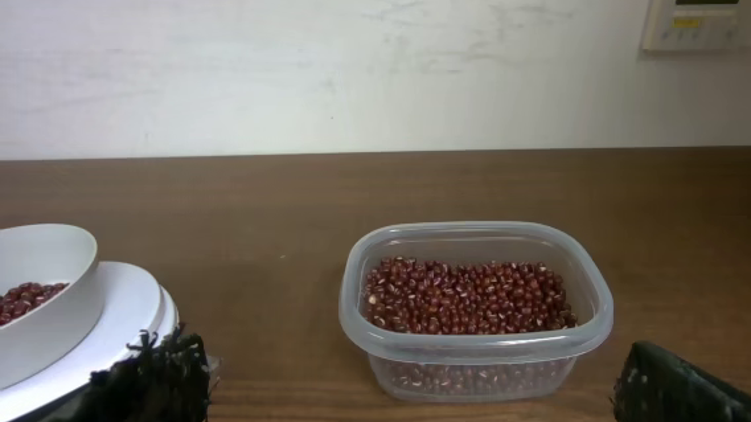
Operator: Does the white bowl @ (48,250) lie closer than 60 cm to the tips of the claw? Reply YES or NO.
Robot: YES
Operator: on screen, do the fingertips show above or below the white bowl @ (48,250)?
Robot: below
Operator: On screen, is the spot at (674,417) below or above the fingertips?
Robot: below
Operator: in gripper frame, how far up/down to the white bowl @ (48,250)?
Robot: 8.6 cm down
